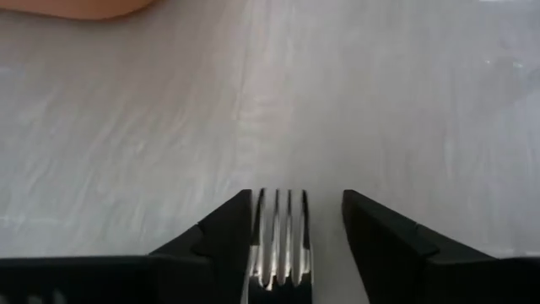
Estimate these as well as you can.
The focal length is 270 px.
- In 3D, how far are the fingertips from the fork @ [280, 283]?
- 30 millimetres
